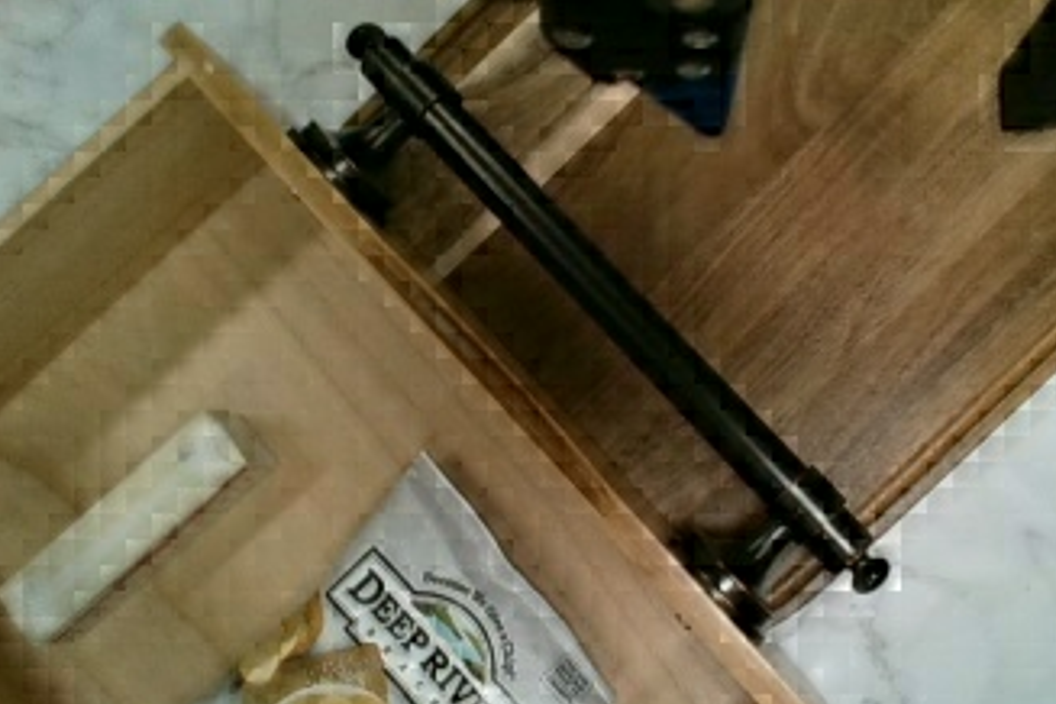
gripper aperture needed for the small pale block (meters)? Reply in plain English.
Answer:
0.031 m, roughly.
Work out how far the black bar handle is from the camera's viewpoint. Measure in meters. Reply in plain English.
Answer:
Its depth is about 0.388 m.
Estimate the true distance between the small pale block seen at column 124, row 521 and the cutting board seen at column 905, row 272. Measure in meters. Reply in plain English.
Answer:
About 0.350 m, straight-line.
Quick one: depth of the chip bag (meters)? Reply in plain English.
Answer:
I'd say 0.404 m.
